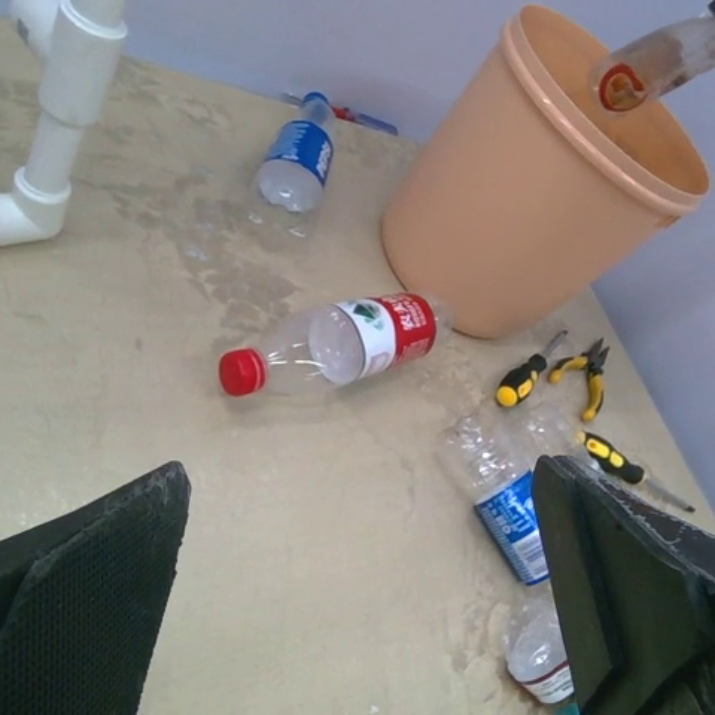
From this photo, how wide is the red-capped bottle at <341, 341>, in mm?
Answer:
~62 millimetres
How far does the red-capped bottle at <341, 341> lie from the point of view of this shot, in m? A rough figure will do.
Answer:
~0.50 metres
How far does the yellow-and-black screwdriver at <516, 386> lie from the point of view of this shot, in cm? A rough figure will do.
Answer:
~63 centimetres
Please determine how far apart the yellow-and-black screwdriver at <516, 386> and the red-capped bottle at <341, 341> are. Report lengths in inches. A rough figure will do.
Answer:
~8 inches
